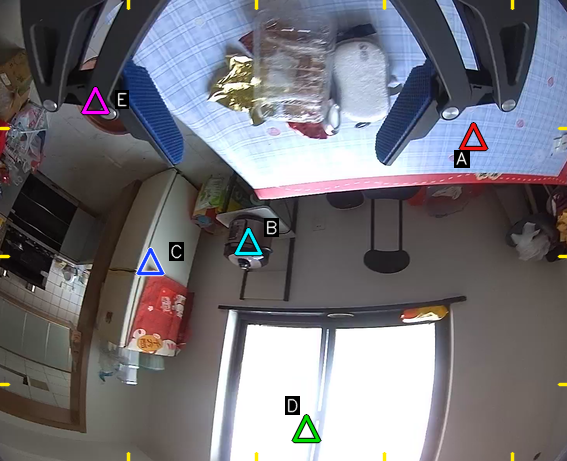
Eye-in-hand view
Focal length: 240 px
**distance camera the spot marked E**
0.054 metres

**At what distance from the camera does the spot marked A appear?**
0.393 metres

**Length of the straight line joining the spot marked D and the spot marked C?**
1.472 metres

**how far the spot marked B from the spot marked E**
1.256 metres

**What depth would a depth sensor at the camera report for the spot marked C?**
1.403 metres

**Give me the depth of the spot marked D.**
1.103 metres

